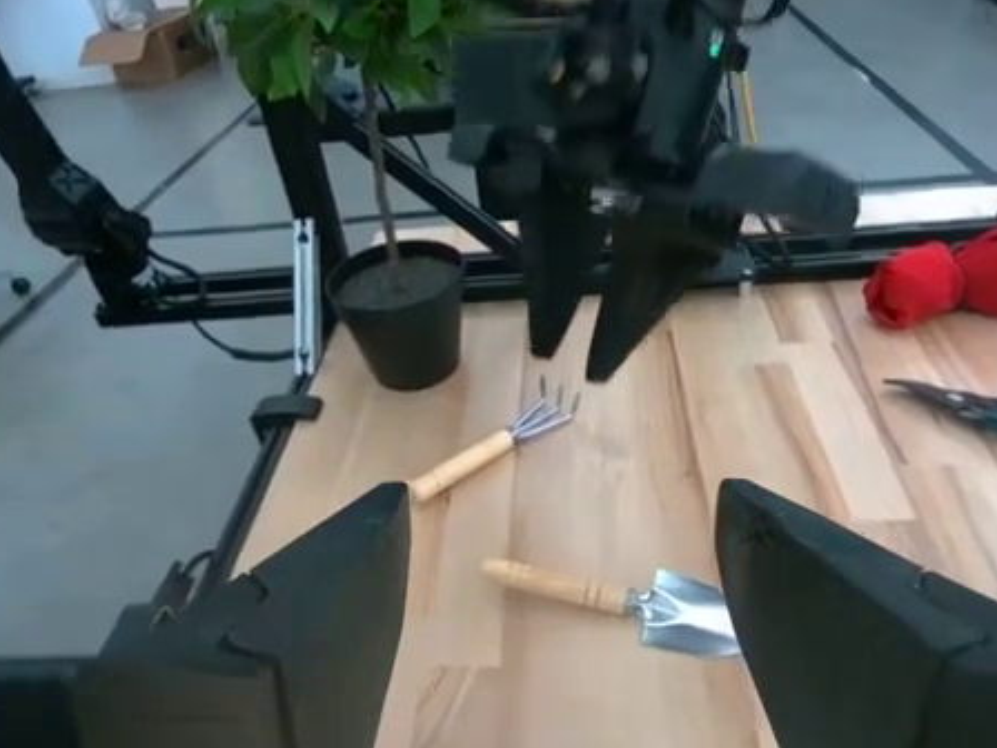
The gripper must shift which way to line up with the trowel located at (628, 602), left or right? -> right
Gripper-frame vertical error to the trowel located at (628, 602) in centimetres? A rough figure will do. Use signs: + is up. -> -22
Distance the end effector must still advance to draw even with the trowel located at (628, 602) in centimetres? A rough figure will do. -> 27
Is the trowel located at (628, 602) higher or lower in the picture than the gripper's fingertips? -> lower
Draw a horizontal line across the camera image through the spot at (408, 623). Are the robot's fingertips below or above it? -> above
